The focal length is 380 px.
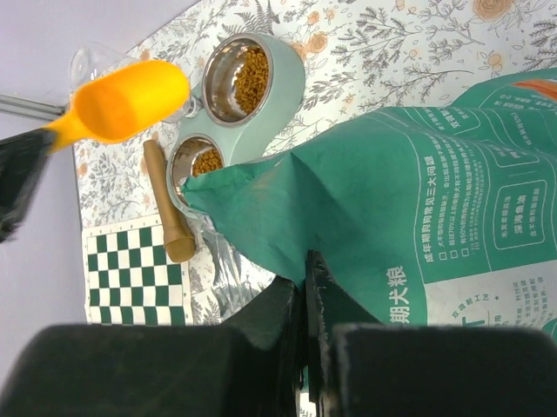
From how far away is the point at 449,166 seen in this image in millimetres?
151

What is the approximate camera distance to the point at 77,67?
0.46 m

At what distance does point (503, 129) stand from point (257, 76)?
1.414ft

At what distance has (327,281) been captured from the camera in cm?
10.7

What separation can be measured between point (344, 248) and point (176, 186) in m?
0.51

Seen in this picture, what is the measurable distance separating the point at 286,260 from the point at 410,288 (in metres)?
0.07

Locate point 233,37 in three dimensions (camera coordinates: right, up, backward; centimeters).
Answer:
(-6.3, 24.5, -54.5)

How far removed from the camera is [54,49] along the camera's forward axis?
747mm

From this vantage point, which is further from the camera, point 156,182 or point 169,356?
point 156,182

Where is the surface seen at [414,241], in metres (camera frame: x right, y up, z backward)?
(0.057, -0.014, -0.153)

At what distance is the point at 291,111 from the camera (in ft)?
1.77

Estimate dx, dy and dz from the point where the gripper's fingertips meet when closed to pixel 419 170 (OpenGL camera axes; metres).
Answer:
(0.046, 0.035, -0.001)

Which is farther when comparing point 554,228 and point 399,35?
point 399,35

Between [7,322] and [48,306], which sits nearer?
[7,322]

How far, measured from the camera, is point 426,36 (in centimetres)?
44.2

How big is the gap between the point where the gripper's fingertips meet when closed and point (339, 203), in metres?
0.03

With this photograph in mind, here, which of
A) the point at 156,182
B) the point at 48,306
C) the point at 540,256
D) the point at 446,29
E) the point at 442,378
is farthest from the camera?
the point at 48,306

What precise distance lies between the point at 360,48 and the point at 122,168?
53.2 centimetres

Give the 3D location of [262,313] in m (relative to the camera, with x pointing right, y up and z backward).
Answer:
(-0.004, -0.024, -0.086)

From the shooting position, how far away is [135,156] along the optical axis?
0.76m

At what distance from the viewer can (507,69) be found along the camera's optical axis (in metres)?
0.39

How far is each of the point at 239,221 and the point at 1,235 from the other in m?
0.26

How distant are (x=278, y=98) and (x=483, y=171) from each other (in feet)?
1.30

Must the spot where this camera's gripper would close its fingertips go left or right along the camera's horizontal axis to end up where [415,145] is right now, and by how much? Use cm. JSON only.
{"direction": "right", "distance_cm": 4.6}

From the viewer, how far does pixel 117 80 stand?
37.2cm

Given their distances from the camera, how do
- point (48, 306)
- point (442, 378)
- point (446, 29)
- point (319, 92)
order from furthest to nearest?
point (48, 306)
point (319, 92)
point (446, 29)
point (442, 378)

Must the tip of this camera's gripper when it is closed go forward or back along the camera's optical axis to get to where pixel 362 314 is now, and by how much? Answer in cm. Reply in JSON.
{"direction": "back", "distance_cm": 6.5}
